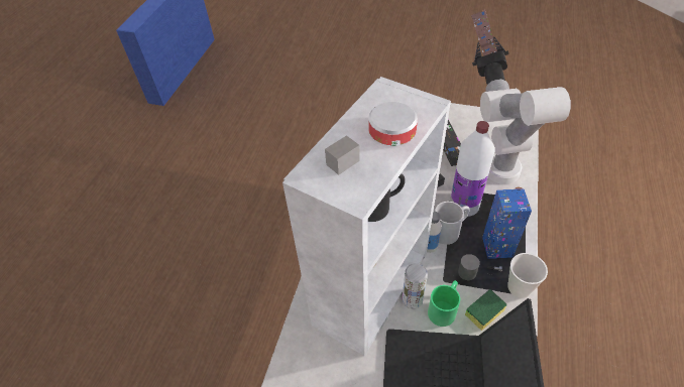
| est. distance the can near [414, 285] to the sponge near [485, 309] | 0.20 m |
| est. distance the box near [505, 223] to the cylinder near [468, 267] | 0.15 m |
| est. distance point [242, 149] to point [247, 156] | 0.06 m |
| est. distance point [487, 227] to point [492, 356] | 0.36 m |
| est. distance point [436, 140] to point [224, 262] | 1.45 m |
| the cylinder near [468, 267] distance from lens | 1.23 m |
